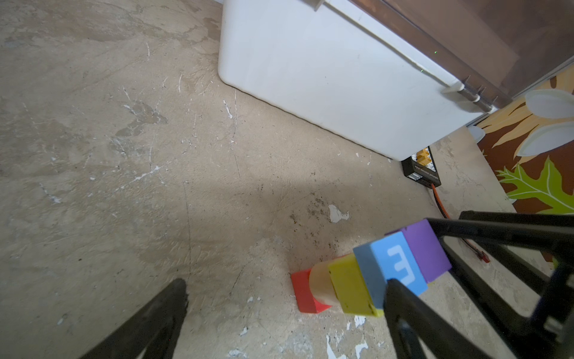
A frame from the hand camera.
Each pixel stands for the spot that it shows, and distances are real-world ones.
measured distance the point at (242, 182) to the point at (297, 312): 12.2 centimeters
sensor-to-point at (108, 230) distance: 14.5 centimeters
the point at (460, 304) z distance from camera: 26.4 centimeters
